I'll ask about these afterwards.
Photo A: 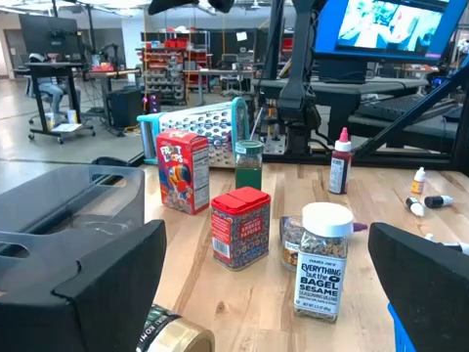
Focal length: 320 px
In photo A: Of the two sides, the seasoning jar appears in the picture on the right.
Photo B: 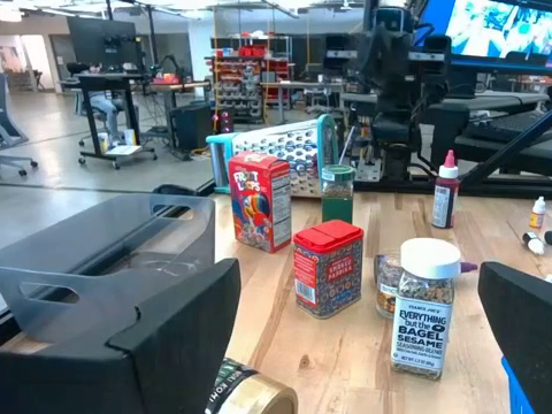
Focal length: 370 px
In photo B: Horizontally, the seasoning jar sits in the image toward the right.
